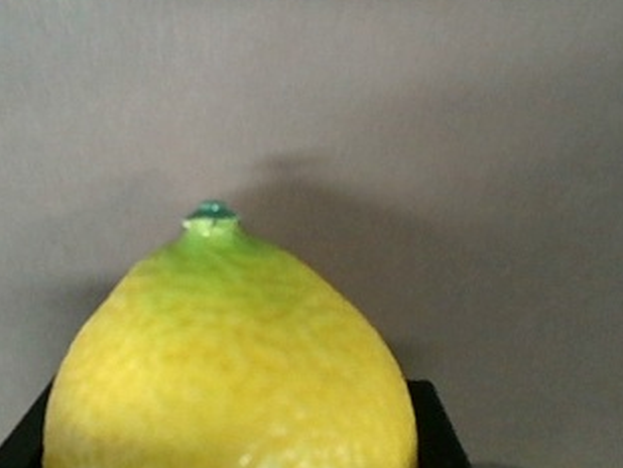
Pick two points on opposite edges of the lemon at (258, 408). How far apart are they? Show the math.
Physical span ~ 5.7 cm
Opposite edges: (47, 408), (410, 408)
Span in the image = 410 - 47 = 363 px
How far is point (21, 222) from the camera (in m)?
0.160
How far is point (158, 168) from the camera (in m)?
0.155
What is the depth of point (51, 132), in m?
0.154
